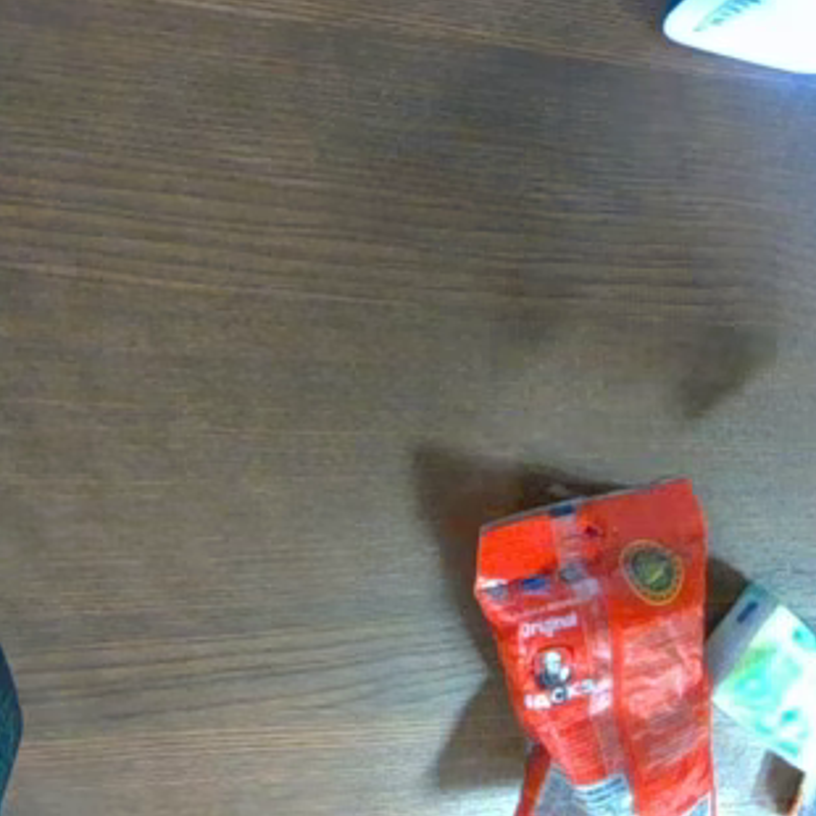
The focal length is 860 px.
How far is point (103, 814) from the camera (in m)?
0.340
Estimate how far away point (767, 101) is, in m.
0.376
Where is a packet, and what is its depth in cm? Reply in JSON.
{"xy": [588, 564], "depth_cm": 34.5}
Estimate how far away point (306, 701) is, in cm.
35.5
